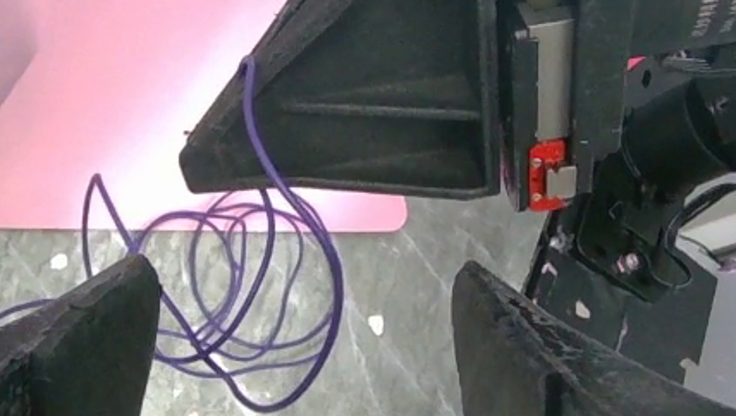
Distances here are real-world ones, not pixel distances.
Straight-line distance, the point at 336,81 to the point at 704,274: 40.3 cm.
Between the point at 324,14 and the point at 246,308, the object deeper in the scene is the point at 246,308.
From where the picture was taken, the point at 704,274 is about 49.8 cm away.
